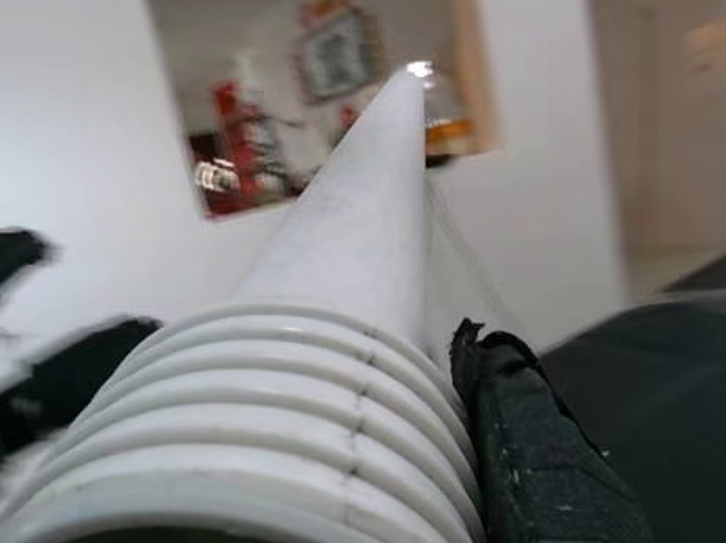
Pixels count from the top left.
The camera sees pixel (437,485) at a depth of 6.3 centimetres.
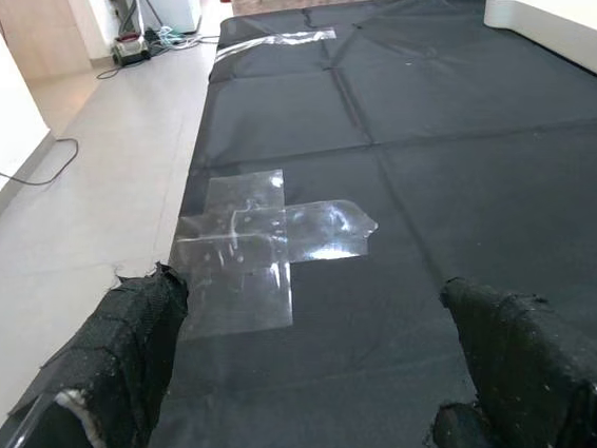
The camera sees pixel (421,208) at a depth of 29.3 centimetres.
